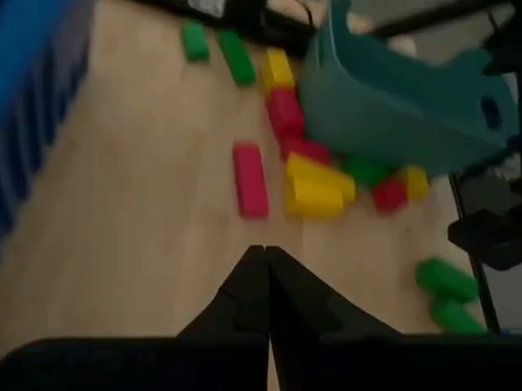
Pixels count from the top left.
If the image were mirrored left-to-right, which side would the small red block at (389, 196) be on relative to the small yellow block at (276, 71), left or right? left
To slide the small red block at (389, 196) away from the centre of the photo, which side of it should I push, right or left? left
